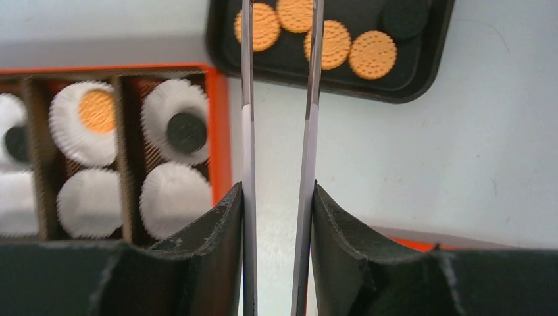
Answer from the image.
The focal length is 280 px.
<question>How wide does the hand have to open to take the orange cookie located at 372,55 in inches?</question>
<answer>1.9 in</answer>
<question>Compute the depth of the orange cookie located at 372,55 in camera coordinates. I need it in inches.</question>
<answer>11.5 in</answer>
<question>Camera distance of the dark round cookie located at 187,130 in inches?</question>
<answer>12.5 in</answer>
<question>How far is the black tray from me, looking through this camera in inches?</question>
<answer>12.3 in</answer>
